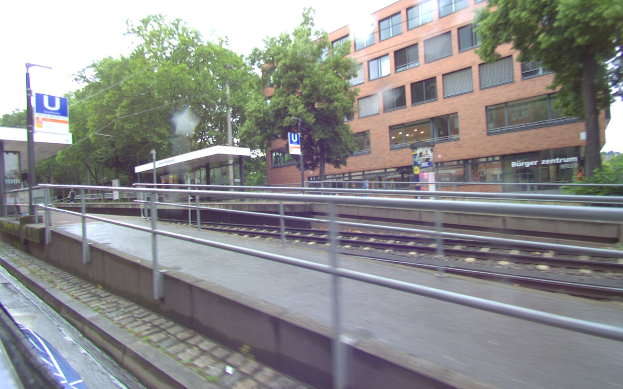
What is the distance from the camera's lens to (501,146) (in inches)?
951

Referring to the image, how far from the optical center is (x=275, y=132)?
20906 millimetres

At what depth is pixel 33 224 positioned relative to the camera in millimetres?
6910

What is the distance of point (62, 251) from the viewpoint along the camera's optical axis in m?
5.89

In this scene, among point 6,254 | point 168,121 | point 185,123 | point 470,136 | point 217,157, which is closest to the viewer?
point 6,254

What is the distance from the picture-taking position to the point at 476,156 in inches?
1001

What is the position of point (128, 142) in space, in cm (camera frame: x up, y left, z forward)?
(541, 1960, 3445)

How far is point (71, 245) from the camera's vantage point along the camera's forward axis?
5451mm

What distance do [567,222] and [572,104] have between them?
9.25 metres

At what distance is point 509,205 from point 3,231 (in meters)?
19.3

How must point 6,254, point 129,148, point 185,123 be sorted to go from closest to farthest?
point 6,254
point 185,123
point 129,148

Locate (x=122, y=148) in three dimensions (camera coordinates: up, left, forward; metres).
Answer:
(4.90, 20.89, 35.38)

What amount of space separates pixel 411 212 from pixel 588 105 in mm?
9328

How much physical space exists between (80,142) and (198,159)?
77.4 ft

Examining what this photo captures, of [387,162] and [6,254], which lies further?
[387,162]

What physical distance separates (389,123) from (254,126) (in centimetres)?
1407

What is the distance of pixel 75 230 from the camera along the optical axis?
5.70 m

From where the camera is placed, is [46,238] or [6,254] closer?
[46,238]

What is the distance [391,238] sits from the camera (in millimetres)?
10050

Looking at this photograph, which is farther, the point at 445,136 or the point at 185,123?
the point at 185,123

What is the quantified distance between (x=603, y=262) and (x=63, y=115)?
12770mm

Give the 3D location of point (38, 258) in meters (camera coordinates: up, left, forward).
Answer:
(-1.30, 5.63, 6.60)

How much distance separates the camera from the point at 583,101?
15.0m
